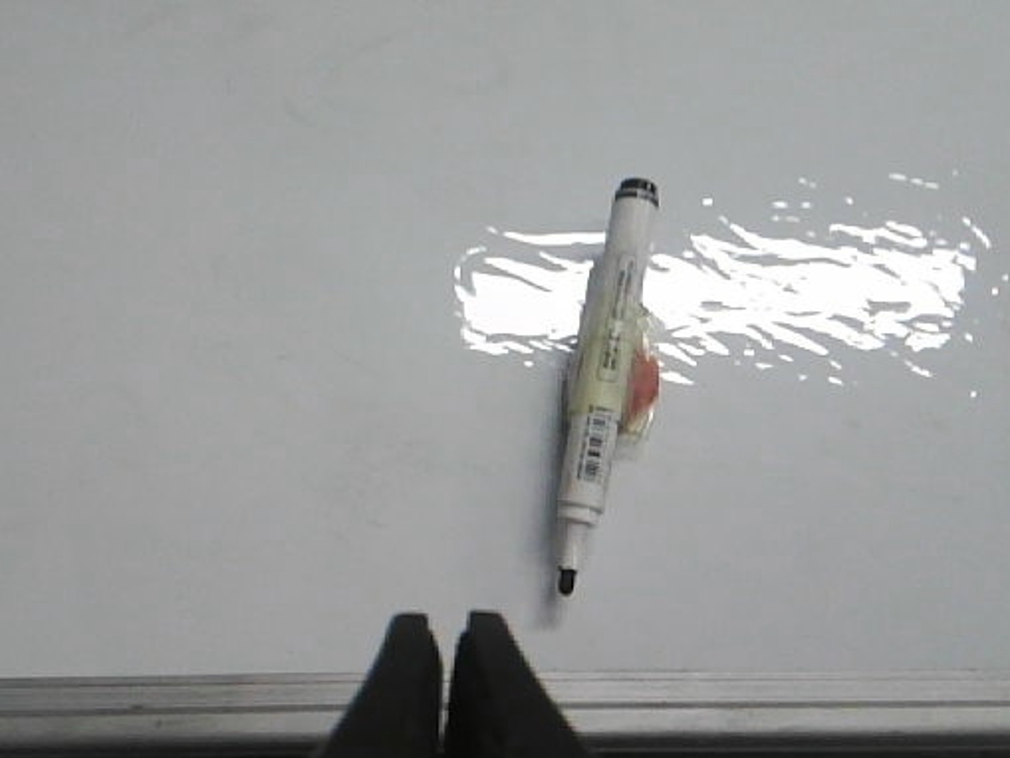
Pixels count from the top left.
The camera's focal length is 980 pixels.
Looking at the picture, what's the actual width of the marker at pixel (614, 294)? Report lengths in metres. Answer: 0.020 metres
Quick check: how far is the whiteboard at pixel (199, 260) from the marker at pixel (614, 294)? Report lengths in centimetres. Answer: 14.3 centimetres
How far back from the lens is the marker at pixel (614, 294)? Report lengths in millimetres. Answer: 314 millimetres
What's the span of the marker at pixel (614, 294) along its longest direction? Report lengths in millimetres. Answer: 137 millimetres
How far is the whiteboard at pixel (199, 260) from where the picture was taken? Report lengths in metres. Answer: 0.340 metres
